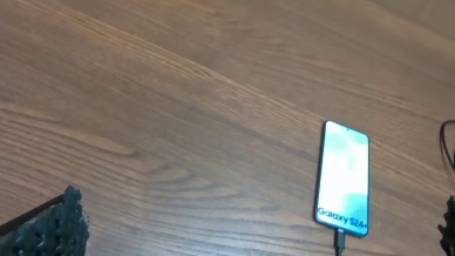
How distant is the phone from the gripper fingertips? Roughly 432mm.
